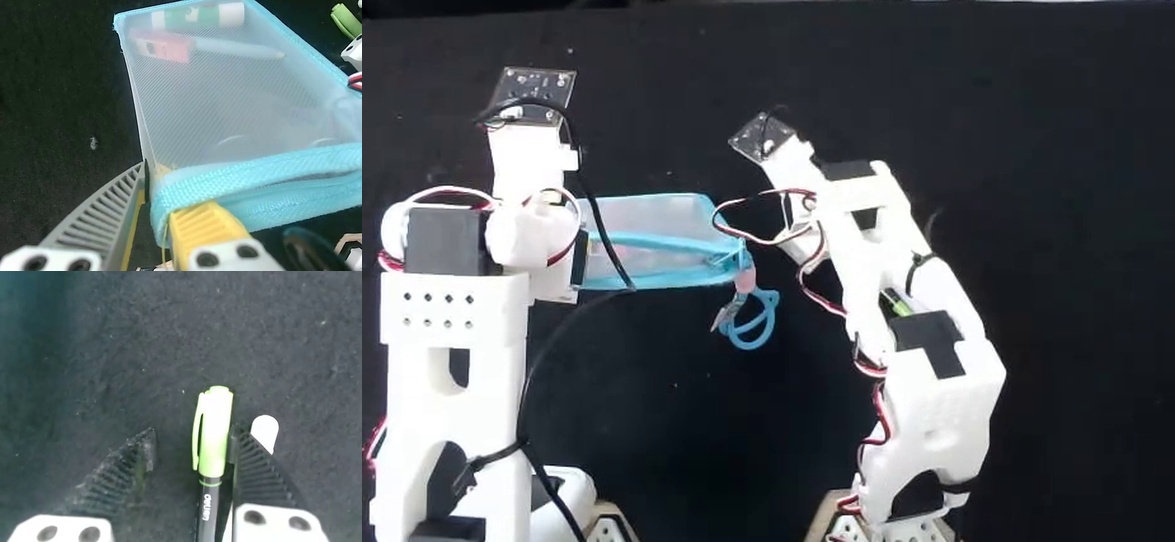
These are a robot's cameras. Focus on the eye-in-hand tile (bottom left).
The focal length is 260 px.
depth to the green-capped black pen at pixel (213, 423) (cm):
11.6
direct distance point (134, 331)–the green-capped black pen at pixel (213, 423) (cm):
5.3
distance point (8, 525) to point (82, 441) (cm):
6.6
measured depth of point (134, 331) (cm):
11.0
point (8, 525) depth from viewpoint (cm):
13.6
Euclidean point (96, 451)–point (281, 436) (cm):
9.3
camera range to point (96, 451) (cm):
12.6
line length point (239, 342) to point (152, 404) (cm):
4.9
